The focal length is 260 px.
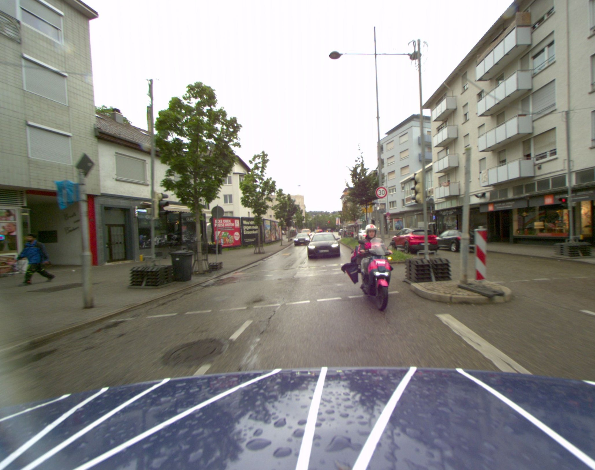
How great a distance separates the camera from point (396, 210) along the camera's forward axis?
46.4 meters

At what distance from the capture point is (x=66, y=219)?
50.3 feet

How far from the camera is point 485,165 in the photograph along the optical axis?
802 inches

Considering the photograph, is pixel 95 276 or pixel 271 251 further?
pixel 271 251

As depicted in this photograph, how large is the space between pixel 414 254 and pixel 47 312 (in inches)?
563

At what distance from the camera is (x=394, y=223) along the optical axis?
4749 cm

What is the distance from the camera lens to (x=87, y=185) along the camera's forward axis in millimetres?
14170

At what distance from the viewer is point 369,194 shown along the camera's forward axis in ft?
54.8

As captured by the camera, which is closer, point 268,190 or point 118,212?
point 118,212

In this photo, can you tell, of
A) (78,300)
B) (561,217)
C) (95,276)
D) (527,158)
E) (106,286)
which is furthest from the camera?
(527,158)

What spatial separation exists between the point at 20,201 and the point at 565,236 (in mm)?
27247

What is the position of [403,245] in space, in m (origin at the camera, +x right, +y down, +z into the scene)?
(6.57, 0.63, 15.47)

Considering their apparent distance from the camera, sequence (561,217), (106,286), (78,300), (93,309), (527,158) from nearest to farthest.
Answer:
(93,309), (78,300), (106,286), (561,217), (527,158)

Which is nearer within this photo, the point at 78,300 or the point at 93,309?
the point at 93,309

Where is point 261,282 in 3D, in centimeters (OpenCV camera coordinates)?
(-119, 170, 953)

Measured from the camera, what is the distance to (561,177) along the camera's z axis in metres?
13.8

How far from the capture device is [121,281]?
35.2ft

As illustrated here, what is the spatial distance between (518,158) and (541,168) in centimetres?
216

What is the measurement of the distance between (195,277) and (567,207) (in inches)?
640

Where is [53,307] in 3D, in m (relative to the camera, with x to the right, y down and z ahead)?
(-5.84, 1.77, 7.07)

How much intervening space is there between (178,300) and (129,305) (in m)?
1.09

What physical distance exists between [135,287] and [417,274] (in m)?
8.26

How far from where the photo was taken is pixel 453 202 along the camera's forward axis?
25.8 metres
